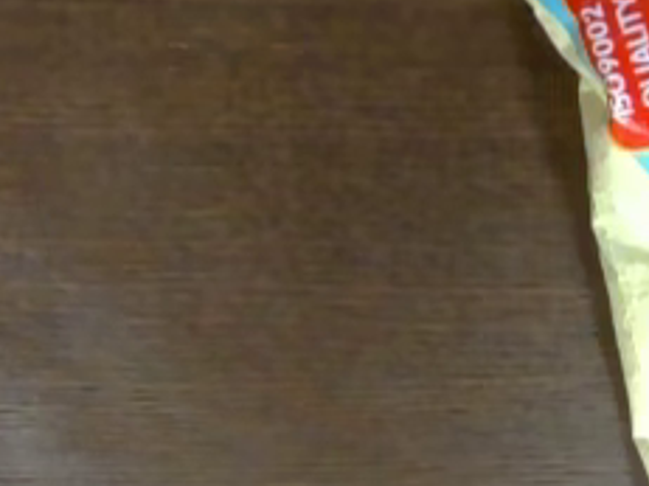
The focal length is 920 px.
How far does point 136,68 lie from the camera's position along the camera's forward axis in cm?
16.7

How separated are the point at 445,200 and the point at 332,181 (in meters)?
0.02

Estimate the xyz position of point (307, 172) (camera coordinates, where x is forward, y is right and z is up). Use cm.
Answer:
(16.9, -0.3, 1.3)

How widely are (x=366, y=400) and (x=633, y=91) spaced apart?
8.2cm

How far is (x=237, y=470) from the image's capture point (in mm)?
190

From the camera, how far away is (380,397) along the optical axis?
0.595 ft

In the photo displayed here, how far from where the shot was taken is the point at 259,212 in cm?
17.2

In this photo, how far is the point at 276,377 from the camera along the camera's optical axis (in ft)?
0.60

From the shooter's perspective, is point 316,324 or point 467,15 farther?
point 316,324

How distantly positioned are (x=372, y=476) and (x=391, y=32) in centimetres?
8.9

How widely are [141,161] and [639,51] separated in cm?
9.1

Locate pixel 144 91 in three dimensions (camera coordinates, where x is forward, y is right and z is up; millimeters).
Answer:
(168, -32, 28)

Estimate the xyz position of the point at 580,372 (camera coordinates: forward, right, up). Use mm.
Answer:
(175, 50, -25)

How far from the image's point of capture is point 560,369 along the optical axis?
175 mm

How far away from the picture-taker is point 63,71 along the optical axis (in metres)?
0.17

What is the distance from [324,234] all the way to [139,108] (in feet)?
0.13

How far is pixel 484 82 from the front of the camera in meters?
0.16

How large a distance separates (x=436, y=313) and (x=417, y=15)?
0.06 meters

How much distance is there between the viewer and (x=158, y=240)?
17.6cm

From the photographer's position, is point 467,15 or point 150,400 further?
point 150,400
